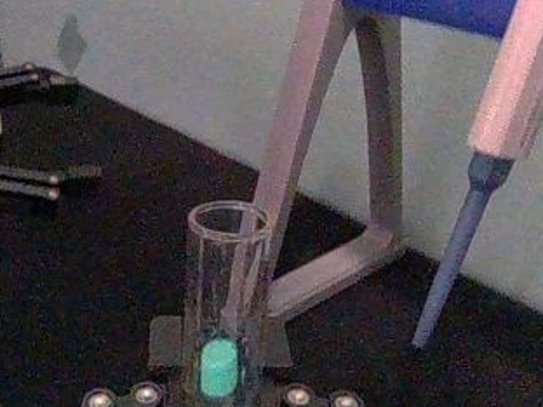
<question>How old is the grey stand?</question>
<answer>The photo doesn't show how old it is.</answer>
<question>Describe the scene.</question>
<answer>A clear, open-topped tube with a small teal piece inside stands upright in front of the camera, over a black surface. Behind it is a grey angled stand with a blue part at the top, and a pale tool with a blue tapered tip hangs down on the right. Some dark metal parts with shiny round ends show at the left and bottom edges.</answer>
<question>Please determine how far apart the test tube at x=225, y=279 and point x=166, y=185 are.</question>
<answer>0.477 metres.</answer>
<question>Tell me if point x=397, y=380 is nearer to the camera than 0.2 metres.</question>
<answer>No.</answer>
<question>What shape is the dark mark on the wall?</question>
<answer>Roughly a diamond</answer>
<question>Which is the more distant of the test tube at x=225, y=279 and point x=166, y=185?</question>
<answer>Point x=166, y=185.</answer>
